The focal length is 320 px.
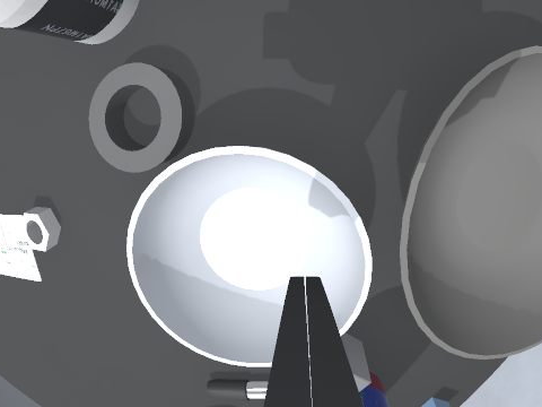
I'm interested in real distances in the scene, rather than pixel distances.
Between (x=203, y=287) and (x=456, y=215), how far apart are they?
0.146 m

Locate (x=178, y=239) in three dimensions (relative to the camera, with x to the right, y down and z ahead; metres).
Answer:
(-0.049, 0.019, 0.163)

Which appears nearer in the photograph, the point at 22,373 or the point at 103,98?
the point at 103,98

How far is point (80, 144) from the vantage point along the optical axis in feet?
0.542

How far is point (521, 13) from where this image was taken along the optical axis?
119mm

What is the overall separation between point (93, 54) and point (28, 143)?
0.250ft

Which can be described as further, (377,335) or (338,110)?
(377,335)

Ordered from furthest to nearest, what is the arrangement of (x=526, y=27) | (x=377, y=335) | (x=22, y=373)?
(x=22, y=373) > (x=377, y=335) > (x=526, y=27)

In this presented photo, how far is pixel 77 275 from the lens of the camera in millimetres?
193

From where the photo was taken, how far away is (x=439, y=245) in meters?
0.155

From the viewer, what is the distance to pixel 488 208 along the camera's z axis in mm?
151

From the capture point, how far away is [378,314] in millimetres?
181

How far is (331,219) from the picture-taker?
14.9 cm

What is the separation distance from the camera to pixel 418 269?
0.140 meters

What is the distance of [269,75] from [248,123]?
26 mm

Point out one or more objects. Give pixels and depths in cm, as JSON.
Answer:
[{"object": "card", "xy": [5, 245], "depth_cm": 19.4}, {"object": "bowl", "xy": [243, 249], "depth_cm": 17.0}, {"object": "nut", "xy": [46, 225], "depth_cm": 17.1}, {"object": "plug", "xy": [235, 389], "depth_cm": 19.4}]

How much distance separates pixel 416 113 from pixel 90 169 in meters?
0.183

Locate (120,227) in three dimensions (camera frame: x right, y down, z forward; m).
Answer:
(-0.091, 0.014, 0.178)
